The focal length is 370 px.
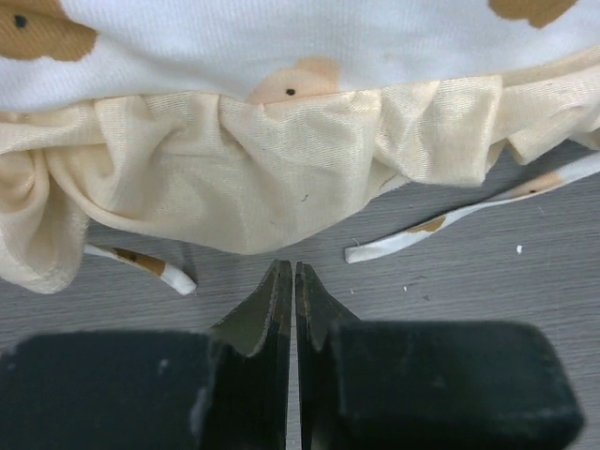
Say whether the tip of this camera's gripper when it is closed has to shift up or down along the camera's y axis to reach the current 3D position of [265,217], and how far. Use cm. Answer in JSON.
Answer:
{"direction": "up", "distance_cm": 2.2}

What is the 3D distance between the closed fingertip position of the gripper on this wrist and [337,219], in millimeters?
31

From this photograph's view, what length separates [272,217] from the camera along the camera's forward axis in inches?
5.95

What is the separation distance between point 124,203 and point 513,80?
0.14 m

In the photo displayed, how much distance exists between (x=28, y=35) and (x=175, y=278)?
0.474ft

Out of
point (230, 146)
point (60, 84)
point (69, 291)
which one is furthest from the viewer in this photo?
point (69, 291)

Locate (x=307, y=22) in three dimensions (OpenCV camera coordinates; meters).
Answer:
(0.002, -0.056, 0.100)

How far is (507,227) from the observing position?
0.24 m

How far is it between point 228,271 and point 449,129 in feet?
0.51

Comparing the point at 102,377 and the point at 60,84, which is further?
the point at 60,84

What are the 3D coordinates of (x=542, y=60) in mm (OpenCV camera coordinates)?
(77, -53, 116)

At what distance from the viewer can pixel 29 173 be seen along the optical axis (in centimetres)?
12.0

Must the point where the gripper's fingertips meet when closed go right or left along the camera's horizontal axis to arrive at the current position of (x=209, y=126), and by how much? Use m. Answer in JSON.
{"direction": "left", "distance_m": 0.028}

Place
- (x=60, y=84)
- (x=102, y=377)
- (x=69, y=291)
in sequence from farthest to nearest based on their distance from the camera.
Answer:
(x=69, y=291) → (x=60, y=84) → (x=102, y=377)

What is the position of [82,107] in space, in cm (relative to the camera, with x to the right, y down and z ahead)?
(-6.8, -3.7, 11.2)

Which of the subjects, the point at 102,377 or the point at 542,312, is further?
the point at 542,312

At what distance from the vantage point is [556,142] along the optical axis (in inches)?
5.17

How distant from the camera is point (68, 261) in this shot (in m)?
0.13

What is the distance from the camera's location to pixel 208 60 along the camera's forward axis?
107 mm

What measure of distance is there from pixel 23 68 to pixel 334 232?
174 millimetres

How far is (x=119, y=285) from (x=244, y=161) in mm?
146

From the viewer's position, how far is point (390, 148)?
5.36 inches

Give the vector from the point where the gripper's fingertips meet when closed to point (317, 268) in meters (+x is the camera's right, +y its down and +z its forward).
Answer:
(0.014, 0.008, 0.086)

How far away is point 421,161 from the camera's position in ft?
0.46

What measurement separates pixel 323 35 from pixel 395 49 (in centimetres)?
2.3

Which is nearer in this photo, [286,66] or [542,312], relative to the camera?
[286,66]

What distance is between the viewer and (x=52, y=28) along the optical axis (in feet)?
0.32
